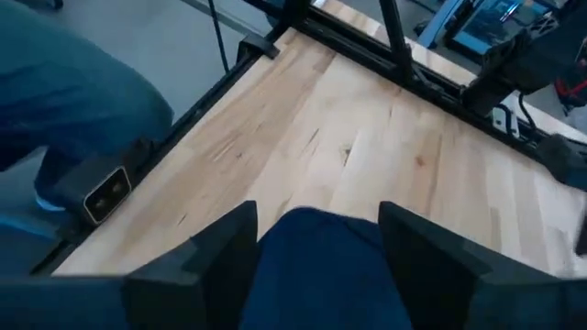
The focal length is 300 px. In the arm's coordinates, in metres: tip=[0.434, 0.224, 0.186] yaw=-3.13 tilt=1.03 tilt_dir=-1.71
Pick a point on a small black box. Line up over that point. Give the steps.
Small black box: pixel (104, 191)
Where the gripper would land: (265, 293)
Offset right in the image ≈ -0.132 m
Offset up in the image ≈ 0.077 m
Image right, in the arm's axes = (cos(yaw), sin(yaw)) = (cos(-3.13), sin(-3.13)) = (-1.000, -0.012)
Image up, in the arm's axes = (-sin(yaw), cos(yaw)) = (0.012, -1.000)
Move = offset right · image right + offset up · image up = -0.132 · (-1.000, -0.012) + 0.077 · (0.012, -1.000) = (0.133, -0.075) m
Target = tip + move = (0.434, 0.224) + (0.133, -0.075) = (0.567, 0.149) m
Distance to move = √(0.133² + (-0.075)²) = 0.153 m
Lined up before the move (within 0.02 m)? 0.153 ≥ 0.02, so no
